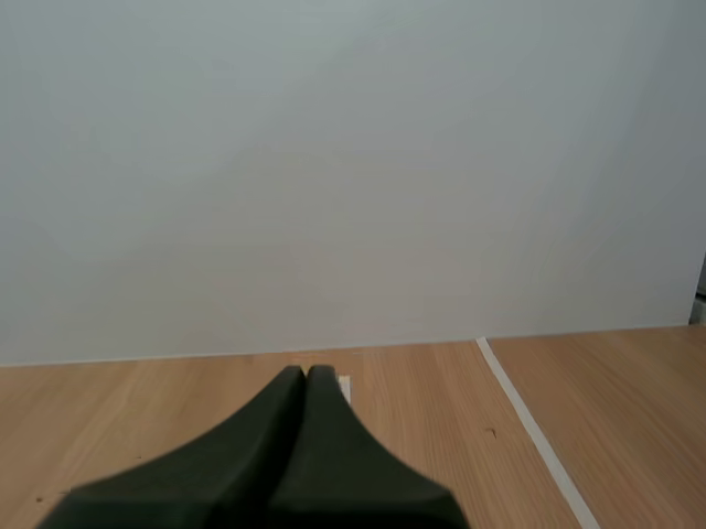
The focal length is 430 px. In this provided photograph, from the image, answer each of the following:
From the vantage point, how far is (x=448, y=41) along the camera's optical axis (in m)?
0.393

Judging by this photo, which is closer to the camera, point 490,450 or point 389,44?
point 490,450

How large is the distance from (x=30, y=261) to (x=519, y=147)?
53.4cm

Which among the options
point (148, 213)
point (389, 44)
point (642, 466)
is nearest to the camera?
point (642, 466)

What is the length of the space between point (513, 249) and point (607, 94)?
0.177 m

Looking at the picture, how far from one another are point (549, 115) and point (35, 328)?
61.0 cm

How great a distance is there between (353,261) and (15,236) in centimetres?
36.1

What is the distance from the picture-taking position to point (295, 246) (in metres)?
0.465

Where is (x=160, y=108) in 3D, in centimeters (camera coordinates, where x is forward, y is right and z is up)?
(40.9, -19.0, 15.4)

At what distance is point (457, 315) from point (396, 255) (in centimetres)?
10.6

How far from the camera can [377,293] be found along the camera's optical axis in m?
0.488

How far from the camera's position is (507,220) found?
1.514ft

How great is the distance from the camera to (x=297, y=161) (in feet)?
1.414

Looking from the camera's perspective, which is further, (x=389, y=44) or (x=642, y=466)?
(x=389, y=44)

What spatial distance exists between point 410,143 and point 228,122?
0.180 metres

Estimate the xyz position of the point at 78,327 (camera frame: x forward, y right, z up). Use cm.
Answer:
(49.2, -32.4, -7.0)

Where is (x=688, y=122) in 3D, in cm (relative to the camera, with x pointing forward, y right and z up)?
(43.0, 33.6, 14.8)

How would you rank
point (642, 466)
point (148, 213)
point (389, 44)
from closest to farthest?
point (642, 466)
point (389, 44)
point (148, 213)

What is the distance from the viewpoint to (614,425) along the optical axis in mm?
368

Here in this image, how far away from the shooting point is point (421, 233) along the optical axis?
0.463m

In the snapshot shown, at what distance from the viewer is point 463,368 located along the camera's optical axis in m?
0.459

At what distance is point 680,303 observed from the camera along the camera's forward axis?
1.665 ft
